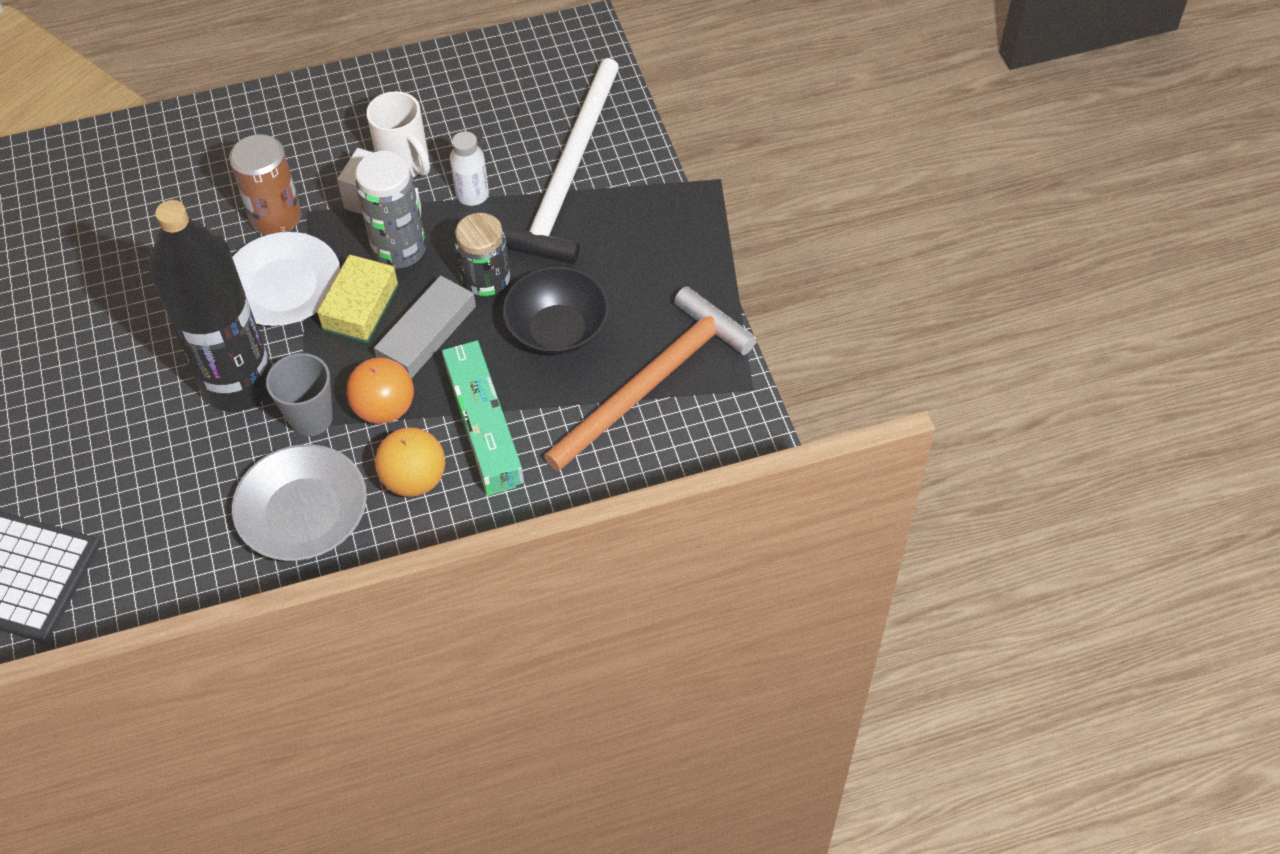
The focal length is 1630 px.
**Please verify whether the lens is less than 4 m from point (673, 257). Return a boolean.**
true

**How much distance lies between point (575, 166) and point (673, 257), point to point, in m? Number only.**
0.19

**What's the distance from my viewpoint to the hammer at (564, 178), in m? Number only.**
2.08

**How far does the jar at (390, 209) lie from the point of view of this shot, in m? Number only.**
1.94

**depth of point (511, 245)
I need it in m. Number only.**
2.03

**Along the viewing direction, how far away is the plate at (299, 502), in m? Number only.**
1.85

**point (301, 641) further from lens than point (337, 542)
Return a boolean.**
false

